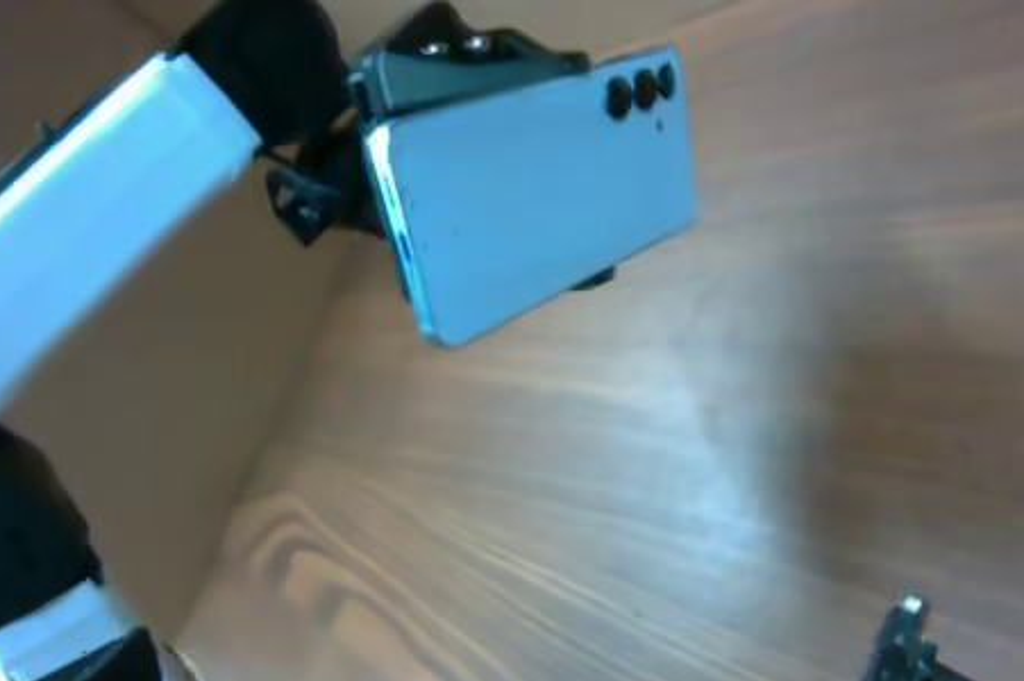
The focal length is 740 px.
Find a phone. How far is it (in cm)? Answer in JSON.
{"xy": [534, 178], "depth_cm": 25.0}
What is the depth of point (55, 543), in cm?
31.3
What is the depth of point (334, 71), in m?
0.346
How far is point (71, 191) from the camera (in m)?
0.302
